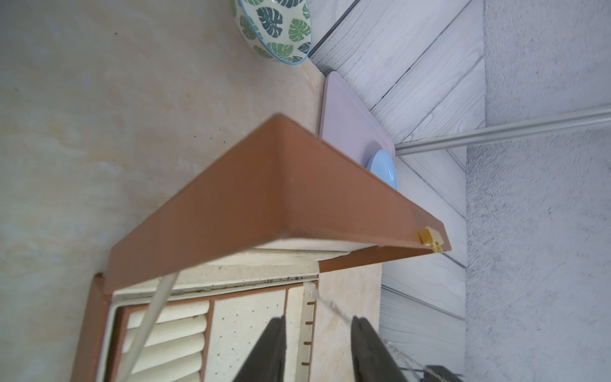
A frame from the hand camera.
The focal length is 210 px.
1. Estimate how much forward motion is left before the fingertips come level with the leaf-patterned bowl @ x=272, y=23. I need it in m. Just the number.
0.295
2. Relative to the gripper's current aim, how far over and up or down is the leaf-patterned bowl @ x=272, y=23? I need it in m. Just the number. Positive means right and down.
-0.054, -0.159
